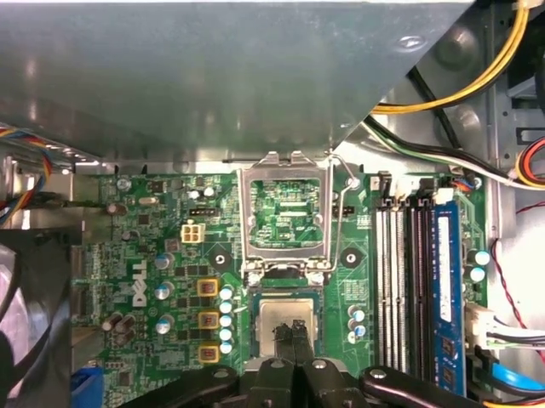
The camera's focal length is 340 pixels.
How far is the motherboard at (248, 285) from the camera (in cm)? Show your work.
True span ≈ 23.0 cm
Edges: (77, 292), (483, 277)
Span in pixels = √((483 - 77)² + (292 - 277)²) = 406 px
Depth = focal length × true span / span in pixels = 340 × 23.0 / 406 = 19.3 cm
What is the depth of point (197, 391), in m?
0.092
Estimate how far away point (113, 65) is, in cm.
7.9
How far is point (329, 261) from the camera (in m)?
0.192
